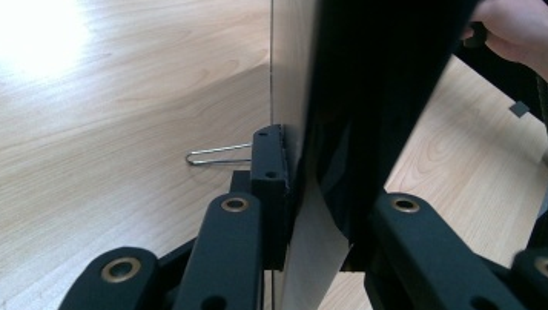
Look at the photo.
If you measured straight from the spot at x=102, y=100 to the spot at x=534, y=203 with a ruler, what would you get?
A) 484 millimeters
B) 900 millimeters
A)
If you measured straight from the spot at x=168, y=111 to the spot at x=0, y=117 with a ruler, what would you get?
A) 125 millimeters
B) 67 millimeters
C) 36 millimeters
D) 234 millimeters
A)
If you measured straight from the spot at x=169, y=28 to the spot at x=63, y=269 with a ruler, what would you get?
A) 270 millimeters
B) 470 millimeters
A)
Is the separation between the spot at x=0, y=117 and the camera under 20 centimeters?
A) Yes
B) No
B)
